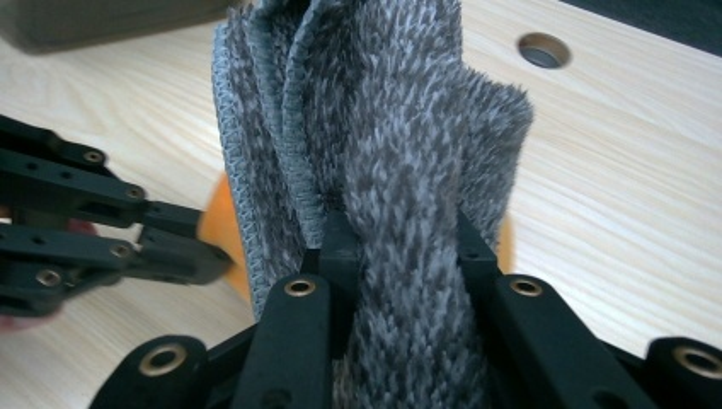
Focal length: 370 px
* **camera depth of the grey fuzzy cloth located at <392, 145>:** 7.8 centimetres
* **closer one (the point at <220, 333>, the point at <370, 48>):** The point at <370, 48>
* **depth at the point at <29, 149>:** 14.5 centimetres
